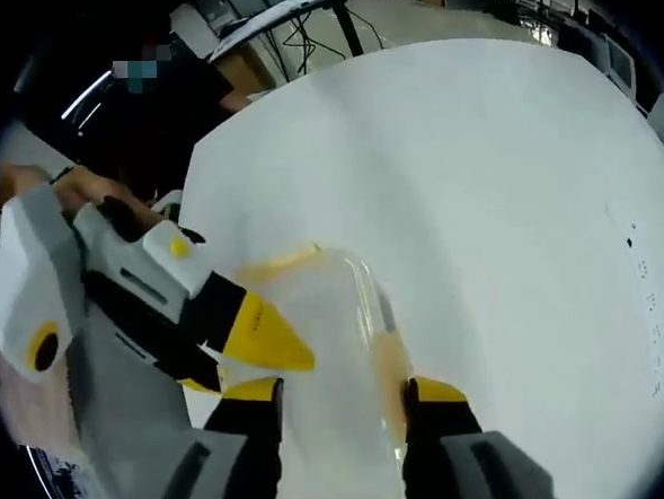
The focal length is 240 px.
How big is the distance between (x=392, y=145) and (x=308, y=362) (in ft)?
0.77

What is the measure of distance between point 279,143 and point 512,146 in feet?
0.99

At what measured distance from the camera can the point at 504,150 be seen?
0.19m

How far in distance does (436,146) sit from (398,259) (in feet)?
0.45

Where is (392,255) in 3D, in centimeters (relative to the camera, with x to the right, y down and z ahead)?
(5.2, 0.5, 19.8)

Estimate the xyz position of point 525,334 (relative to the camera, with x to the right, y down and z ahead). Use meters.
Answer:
(0.156, 0.066, 0.134)

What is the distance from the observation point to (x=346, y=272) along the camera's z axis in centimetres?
20.7

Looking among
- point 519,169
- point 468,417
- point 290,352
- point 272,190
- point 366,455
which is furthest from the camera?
point 272,190

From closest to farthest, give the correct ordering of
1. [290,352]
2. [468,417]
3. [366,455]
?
[468,417], [290,352], [366,455]

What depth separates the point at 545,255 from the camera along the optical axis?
148 millimetres

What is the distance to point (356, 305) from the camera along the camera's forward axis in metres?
0.19

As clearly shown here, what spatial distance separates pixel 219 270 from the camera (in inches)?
10.38

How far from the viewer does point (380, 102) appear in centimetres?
27.7

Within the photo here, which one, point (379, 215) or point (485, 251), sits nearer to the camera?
point (485, 251)

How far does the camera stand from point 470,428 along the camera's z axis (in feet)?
0.18

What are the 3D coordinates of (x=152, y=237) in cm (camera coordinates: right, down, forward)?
(-6.8, -0.6, 7.1)

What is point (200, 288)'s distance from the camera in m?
0.08

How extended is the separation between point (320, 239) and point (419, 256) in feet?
0.31

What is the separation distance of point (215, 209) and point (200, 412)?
0.27 meters

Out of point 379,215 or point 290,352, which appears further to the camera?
point 379,215

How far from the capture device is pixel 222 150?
36.7 centimetres

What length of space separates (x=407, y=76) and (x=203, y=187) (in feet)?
1.23

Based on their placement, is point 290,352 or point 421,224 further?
point 421,224
